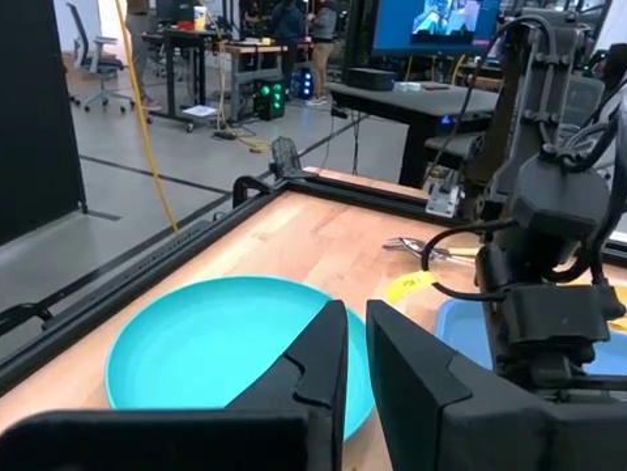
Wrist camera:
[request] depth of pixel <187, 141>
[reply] Looks like 390.5 centimetres.
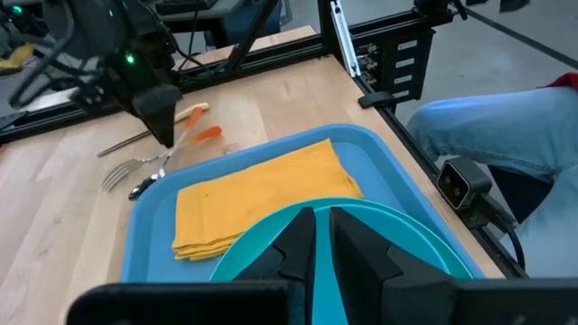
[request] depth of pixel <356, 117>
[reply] Looks like 47.5 centimetres.
